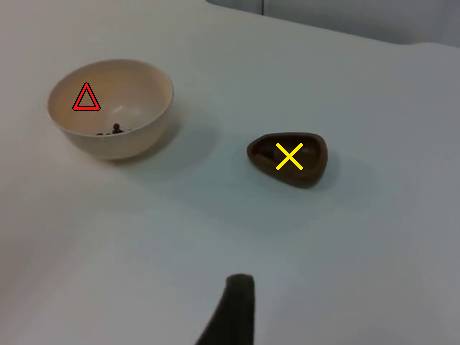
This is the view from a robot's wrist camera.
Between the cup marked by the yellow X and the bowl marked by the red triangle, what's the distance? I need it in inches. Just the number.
10.6
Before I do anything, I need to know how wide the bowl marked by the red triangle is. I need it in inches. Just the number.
5.5
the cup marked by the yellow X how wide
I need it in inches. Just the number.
3.5
